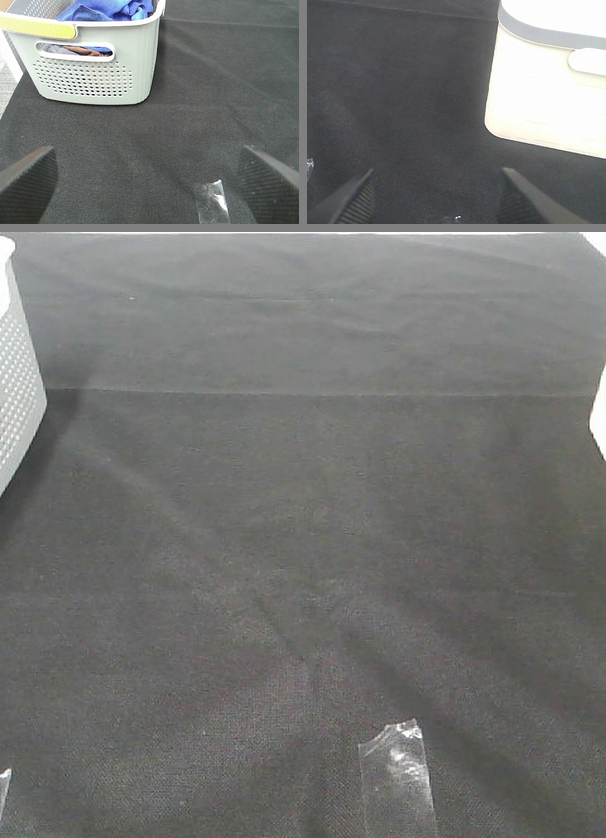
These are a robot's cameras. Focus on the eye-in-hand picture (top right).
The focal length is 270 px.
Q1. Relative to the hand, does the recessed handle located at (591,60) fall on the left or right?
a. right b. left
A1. a

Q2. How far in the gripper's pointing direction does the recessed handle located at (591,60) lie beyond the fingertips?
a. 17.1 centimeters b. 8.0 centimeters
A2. a

